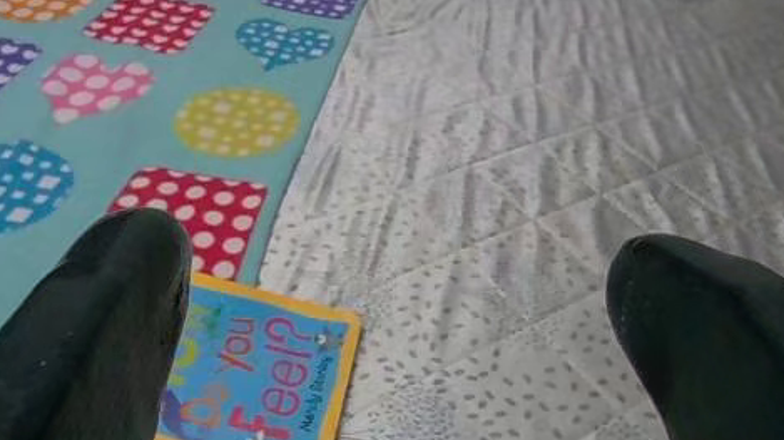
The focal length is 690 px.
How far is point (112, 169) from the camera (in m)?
0.67
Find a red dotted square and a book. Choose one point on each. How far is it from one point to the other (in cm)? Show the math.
Red dotted square: pixel (218, 209), depth ≈ 64.2 cm
Book: pixel (251, 402), depth ≈ 49.4 cm
Gap in the image plane ≈ 15.0 cm
Depth gap = 64.2 - 49.4 = 14.8 cm
Distance = sqrt(gap in the image plane^2 + depth gap^2) = sqrt(15.0^2 + 14.8^2) = 21.1 cm
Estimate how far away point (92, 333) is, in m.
0.07
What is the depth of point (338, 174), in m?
0.70
